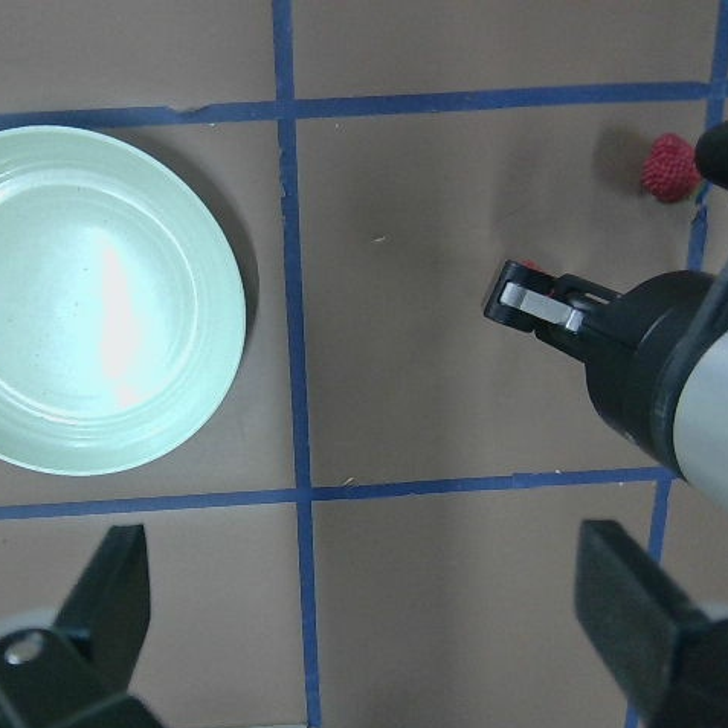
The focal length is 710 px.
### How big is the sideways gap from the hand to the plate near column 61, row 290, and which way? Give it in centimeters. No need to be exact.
left 16

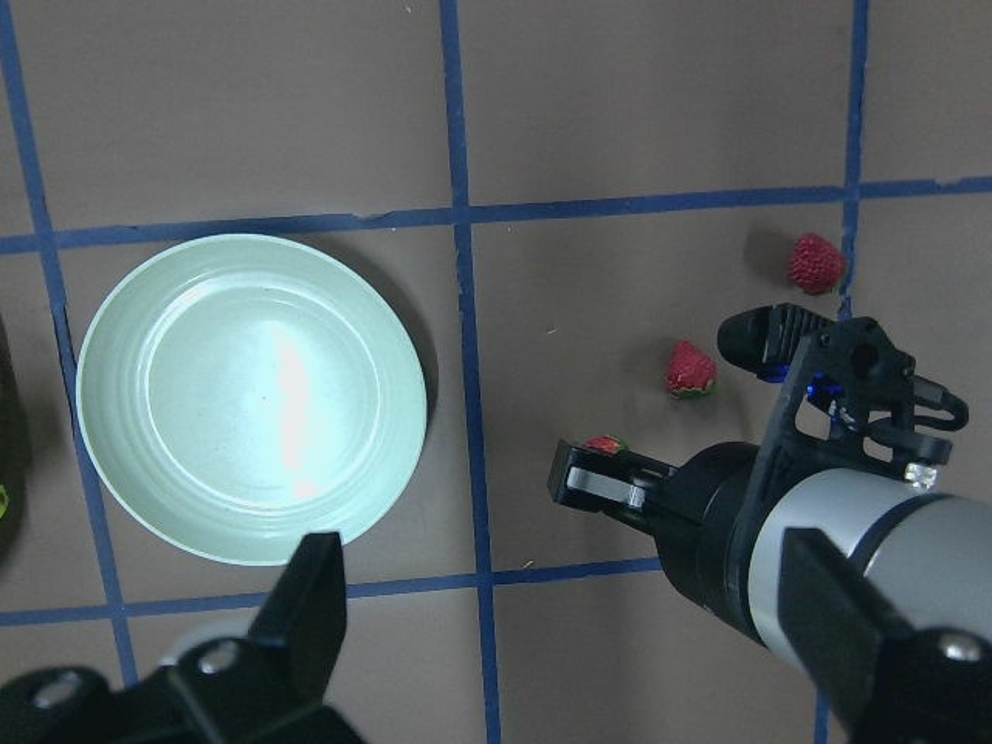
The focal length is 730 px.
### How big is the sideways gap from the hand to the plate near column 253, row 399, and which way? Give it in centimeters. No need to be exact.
left 17

